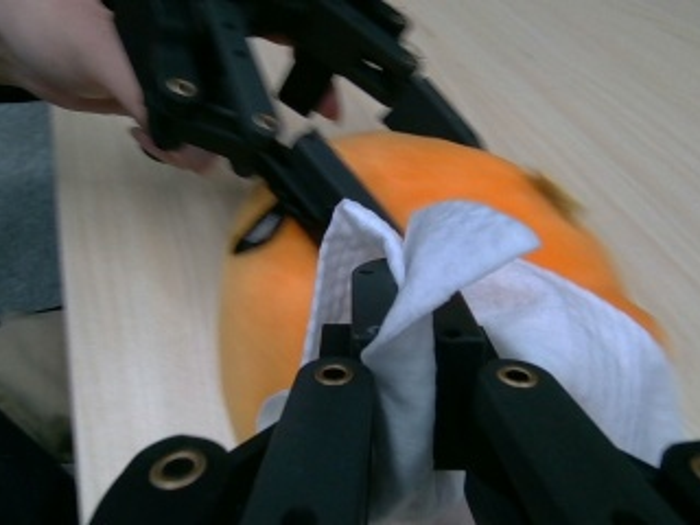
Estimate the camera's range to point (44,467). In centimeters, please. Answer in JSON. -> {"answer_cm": 21.7}
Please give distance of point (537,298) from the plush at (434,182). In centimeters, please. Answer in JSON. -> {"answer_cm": 5.4}
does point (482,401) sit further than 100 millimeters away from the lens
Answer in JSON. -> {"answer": false}
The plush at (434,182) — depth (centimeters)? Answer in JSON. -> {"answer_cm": 13.5}
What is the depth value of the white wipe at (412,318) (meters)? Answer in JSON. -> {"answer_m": 0.075}
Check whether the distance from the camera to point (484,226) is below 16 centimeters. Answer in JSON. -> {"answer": true}
